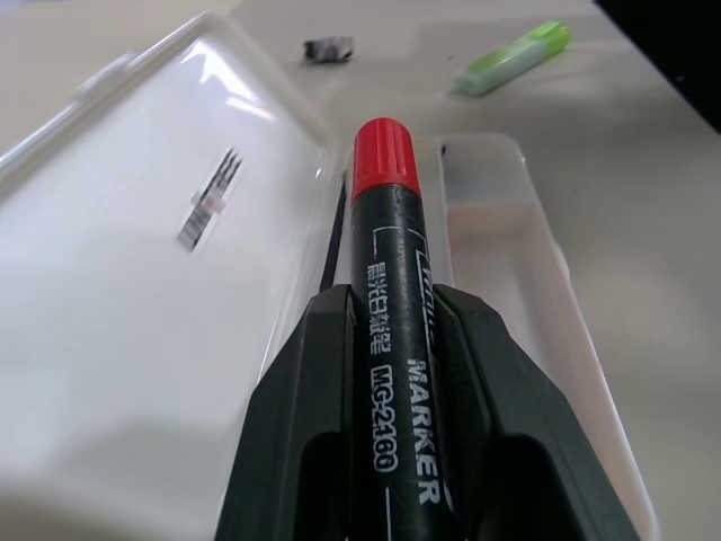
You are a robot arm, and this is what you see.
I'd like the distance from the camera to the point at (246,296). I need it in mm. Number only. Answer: 132
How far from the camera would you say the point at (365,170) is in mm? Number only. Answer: 120
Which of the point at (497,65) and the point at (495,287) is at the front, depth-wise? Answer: point at (495,287)
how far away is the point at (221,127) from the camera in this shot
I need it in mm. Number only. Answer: 155
